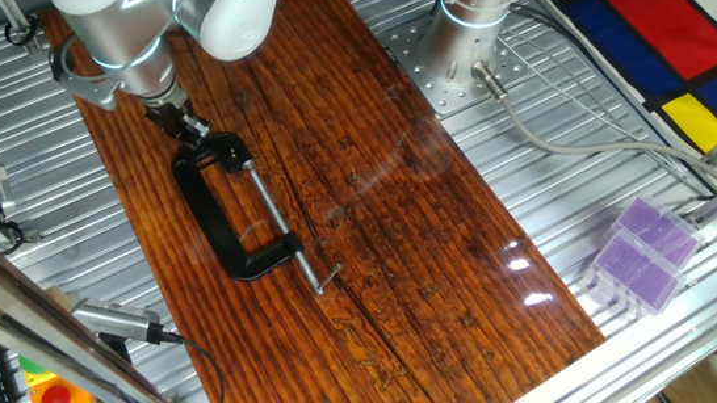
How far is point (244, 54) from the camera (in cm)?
76.5
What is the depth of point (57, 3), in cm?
69.7
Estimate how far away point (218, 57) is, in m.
0.744
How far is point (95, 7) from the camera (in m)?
0.702
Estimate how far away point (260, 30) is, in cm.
75.1
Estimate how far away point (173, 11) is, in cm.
75.2
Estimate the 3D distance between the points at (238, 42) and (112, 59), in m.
0.179
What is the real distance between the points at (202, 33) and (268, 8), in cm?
8.5
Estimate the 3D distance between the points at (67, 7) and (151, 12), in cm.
9.7
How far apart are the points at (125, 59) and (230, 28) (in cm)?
16.9
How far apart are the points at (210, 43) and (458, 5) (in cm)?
51.9
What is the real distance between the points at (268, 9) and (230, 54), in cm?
7.2
